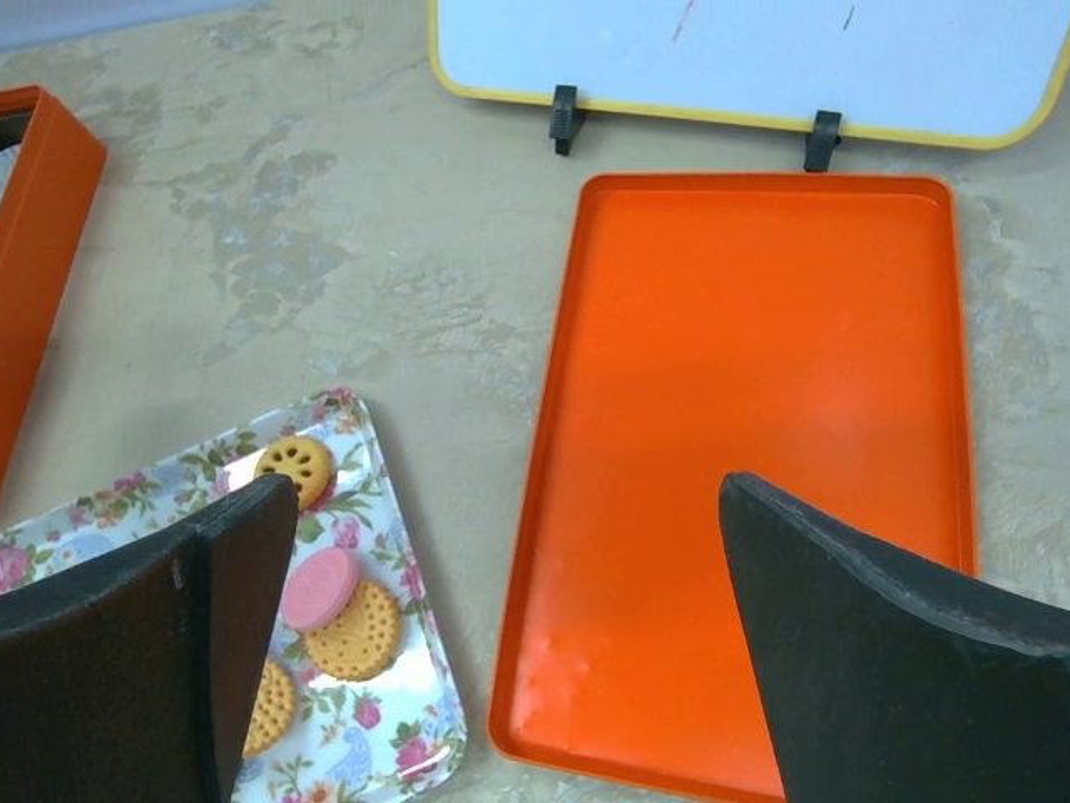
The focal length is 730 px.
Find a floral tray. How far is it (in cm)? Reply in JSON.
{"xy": [368, 748], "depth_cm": 33.7}
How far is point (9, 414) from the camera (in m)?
0.453
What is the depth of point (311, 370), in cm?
43.2
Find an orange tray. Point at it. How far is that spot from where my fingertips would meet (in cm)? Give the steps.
Where the fingertips would meet: pixel (505, 487), depth: about 15.0 cm
Orange tray: pixel (758, 355), depth: about 37.8 cm
Forward = object depth - fingertip depth = 37.8 - 15.0 = 22.8 cm
Right of the fingertips: about 12.9 cm
Down from the fingertips: about -4.5 cm
Total distance = sqrt(forward^2 + right^2 + down^2) = sqrt(22.8^2 + 12.9^2 + (-4.5)^2) = 26.6 cm
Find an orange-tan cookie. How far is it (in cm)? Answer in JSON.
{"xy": [271, 718], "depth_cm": 33.5}
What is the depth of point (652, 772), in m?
0.313
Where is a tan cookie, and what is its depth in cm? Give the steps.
Location: (355, 644)
Opposite edges: (322, 671), (396, 603)
Apparent size = sqrt((396 - 322)^2 + (671 - 603)^2) = 100 px
True size: about 4.7 cm
Depth = focal length * true size / apparent size = 730 * 4.7 / 100 = 34.3 cm
